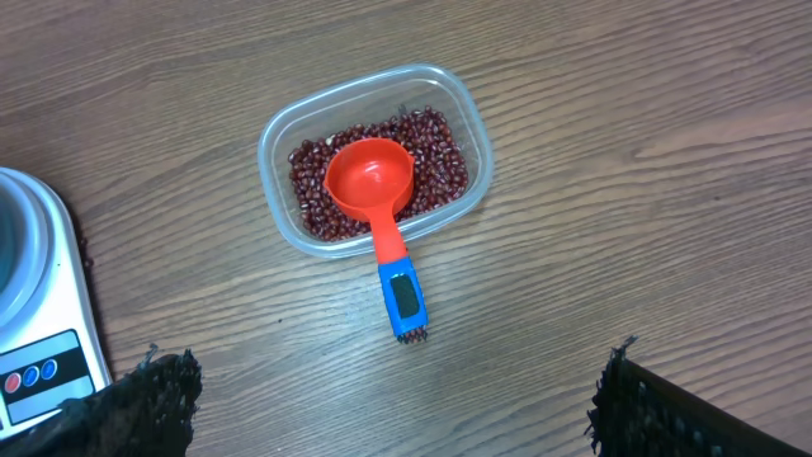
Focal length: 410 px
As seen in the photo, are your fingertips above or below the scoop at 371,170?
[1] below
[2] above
1
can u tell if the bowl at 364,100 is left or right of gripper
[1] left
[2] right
1
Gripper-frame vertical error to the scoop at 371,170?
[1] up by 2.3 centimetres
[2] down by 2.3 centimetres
2
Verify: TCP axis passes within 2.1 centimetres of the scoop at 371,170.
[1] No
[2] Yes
1
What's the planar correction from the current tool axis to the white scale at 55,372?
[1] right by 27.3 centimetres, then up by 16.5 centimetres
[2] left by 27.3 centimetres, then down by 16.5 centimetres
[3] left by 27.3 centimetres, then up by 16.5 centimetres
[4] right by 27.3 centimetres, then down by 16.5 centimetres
2
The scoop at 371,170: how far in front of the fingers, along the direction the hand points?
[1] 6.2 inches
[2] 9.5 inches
2
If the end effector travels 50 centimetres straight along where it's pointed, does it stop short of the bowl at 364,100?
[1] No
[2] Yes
1
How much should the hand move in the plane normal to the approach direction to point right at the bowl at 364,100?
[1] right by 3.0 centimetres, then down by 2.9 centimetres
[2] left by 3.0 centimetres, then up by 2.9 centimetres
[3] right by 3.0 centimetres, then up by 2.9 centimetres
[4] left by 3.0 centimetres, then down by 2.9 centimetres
2
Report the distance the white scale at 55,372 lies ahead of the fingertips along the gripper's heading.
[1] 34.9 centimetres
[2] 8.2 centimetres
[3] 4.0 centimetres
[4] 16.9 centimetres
4
